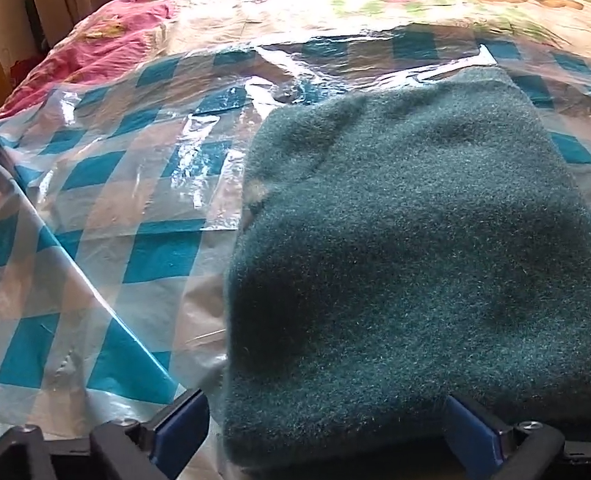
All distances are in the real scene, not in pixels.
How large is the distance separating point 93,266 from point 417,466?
0.264 m

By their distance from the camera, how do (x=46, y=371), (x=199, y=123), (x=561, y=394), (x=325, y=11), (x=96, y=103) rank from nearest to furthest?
(x=561, y=394), (x=46, y=371), (x=199, y=123), (x=96, y=103), (x=325, y=11)

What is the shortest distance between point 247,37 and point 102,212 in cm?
43.4

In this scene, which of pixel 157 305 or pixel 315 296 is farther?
pixel 157 305

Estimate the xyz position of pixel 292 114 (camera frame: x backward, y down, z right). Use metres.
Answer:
(-0.327, -0.093, -0.003)

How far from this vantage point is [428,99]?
0.329m

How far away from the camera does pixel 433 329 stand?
190 mm

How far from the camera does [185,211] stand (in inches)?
13.51

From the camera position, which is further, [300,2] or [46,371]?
[300,2]

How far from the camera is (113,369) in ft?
0.780

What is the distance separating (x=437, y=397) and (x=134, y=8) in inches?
43.44

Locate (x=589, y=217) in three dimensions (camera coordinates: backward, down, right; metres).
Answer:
(-0.215, -0.017, 0.162)

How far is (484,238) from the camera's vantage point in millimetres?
210

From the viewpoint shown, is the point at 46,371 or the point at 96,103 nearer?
the point at 46,371

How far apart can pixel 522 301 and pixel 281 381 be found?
0.383 ft

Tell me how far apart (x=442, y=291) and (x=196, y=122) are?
33.7cm

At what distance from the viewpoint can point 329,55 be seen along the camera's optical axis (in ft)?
1.695

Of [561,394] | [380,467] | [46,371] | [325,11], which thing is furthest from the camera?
[325,11]

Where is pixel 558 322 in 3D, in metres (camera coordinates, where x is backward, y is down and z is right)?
(-0.178, 0.035, 0.118)

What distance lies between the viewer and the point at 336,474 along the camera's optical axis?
0.630ft

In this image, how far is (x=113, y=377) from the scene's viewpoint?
0.768ft

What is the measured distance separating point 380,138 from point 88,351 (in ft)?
0.749

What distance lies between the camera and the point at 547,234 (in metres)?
0.204
